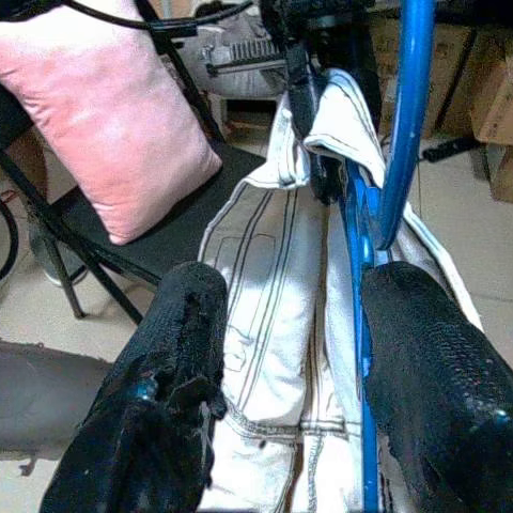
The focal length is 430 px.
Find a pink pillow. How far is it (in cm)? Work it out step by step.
Pixel: (86, 119)
Edge pixels: (43, 135), (155, 50)
Size in the image = sqrt((155 - 43)^2 + (135 - 50)^2) = 141 px
Physical size: about 23.2 cm
Depth = focal length * physical size / size in the image = 430 * 23.2 / 141 = 70.8 cm
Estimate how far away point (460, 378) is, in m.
0.06
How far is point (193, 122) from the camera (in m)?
0.81
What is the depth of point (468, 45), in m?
1.25
